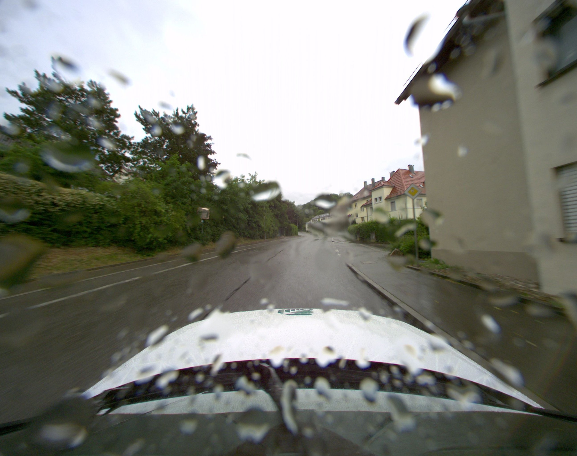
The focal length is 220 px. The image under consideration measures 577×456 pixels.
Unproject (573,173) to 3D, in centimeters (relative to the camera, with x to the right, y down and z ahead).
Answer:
(468, -87, 359)

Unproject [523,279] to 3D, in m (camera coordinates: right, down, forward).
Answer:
(4.98, 1.12, 4.66)

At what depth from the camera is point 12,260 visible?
23.0 ft

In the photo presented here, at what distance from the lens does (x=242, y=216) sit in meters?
22.7

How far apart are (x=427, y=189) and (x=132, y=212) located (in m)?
13.7

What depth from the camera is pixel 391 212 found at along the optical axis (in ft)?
105

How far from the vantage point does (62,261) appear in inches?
320

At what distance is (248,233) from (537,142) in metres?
25.5

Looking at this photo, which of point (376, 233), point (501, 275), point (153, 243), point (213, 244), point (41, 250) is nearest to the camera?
point (501, 275)

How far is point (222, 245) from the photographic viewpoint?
1973cm

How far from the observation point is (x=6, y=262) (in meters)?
6.83

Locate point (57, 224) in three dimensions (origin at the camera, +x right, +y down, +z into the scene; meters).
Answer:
(-9.36, -0.09, 8.60)

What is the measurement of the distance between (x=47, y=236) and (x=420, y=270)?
1376 centimetres

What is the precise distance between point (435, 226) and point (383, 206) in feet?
88.5

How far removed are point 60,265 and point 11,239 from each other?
5.04ft

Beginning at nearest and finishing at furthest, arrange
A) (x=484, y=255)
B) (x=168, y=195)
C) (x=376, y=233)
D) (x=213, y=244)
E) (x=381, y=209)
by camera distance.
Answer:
(x=484, y=255)
(x=168, y=195)
(x=213, y=244)
(x=376, y=233)
(x=381, y=209)

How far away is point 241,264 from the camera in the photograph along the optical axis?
31.4 feet

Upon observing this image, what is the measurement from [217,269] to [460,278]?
746 cm

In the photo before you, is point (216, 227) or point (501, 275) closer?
point (501, 275)

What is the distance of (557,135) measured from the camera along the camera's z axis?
145 inches

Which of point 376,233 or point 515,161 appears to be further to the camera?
point 376,233

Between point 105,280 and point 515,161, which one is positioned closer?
point 515,161

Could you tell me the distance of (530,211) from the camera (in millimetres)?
4131
